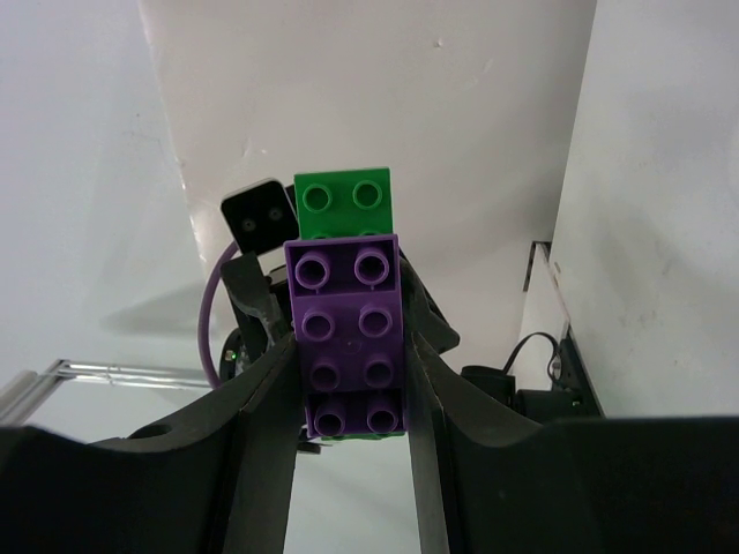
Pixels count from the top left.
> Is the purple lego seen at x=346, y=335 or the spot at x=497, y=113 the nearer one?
The purple lego seen at x=346, y=335 is the nearer one.
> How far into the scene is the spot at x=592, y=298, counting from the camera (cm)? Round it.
Depth: 45 cm.
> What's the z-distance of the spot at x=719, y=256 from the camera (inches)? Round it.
Around 10 in.
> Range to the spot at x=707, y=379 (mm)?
It's 261 mm away.
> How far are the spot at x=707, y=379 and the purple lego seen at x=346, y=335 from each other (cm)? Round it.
Estimated: 24 cm.
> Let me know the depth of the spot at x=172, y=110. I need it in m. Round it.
Somewhere near 0.64 m.
